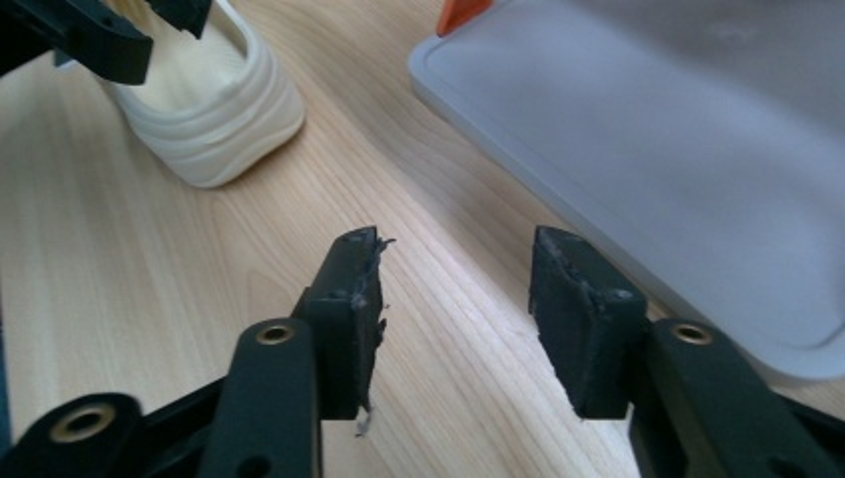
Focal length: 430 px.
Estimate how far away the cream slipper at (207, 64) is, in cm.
22.2
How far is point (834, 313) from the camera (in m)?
0.145
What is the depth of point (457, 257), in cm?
19.6
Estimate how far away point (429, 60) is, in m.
0.251
